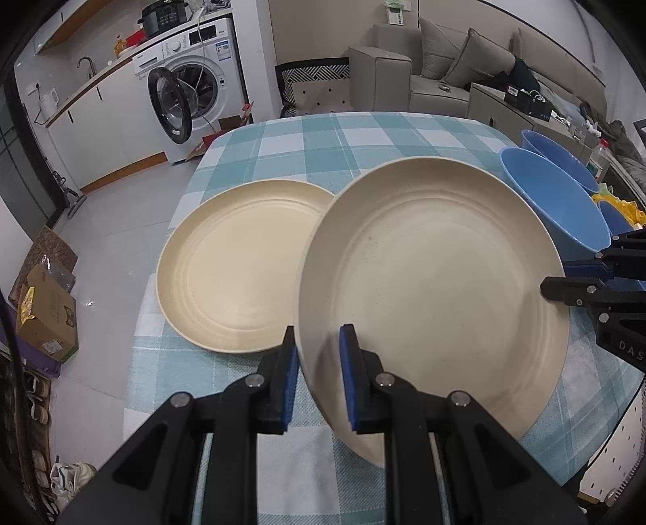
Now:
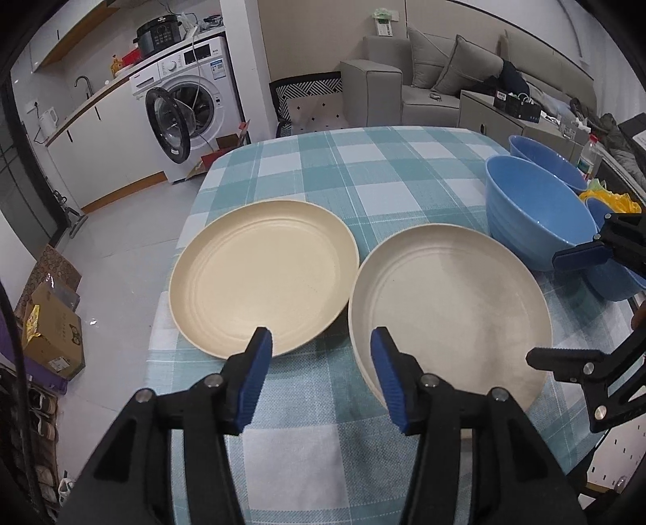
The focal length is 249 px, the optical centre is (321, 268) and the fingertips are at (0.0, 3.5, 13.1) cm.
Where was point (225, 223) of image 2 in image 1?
[221, 202]
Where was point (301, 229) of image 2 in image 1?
[300, 211]
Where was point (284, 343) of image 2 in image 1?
[273, 334]
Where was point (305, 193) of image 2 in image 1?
[307, 174]
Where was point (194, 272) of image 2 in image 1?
[184, 254]
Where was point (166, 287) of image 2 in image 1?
[155, 269]
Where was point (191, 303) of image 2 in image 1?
[179, 287]
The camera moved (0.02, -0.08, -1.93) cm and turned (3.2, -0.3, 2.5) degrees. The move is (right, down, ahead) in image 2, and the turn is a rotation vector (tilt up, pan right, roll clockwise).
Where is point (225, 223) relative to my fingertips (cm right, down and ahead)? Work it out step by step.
In image 1: (221, 202)
Lens distortion: small
With the camera's turn undone = (221, 202) rotated by (-3.2, 0.3, -2.5) degrees = (221, 221)
Parallax in x = 221 - 225 = -4 px, too small to triangulate
Depth: about 29.0 cm
Right of the camera: about -11.9 cm
Down from the camera: about -5.7 cm
From the fingertips = (right, down, depth) - fingertips = (-11.9, -5.7, 29.0) - (0.0, 3.5, 13.1) = (-11.9, -9.2, 15.9) cm
Between the fingers? no
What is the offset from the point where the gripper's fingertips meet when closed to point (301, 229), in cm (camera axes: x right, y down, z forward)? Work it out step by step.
In image 1: (300, 211)
Lens distortion: small
With the camera's turn undone = (300, 211) rotated by (-3.2, 0.3, -2.5) degrees = (299, 226)
Parallax in y = 226 - 229 = -3 px, too small to triangulate
Depth: about 28.5 cm
Right of the camera = (x - centre x) * depth / focal length = (301 - 321) * 28.5 / 249 = -2.3 cm
Down from the camera = (y - centre y) * depth / focal length = (229 - 268) * 28.5 / 249 = -4.5 cm
From the fingertips = (right, down, depth) - fingertips = (-2.3, -4.5, 28.5) - (0.0, 3.5, 13.1) = (-2.3, -8.0, 15.4) cm
Between the fingers? no
